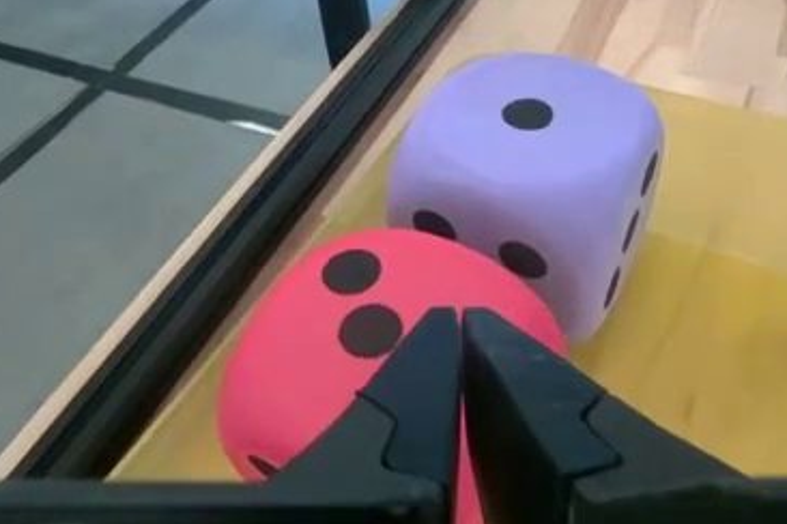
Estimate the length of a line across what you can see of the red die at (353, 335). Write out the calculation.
Actual span: about 8.3 cm
Opposite edges: (221, 390), (507, 272)
Span in pixels = sqrt((507 - 221)^2 + (390 - 272)^2) = 309 px
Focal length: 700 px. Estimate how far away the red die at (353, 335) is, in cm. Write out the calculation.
Distance from the camera = focal length * actual span / span in pixels = 700 * 8.3 / 309 = 18.8 cm
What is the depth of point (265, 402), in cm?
17.4
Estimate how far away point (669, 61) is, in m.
0.378
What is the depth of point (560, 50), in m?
0.396
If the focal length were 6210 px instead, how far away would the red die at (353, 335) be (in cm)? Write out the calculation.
Distance from the camera = focal length * actual span / span in pixels = 6210 * 8.3 / 309 = 166.8 cm
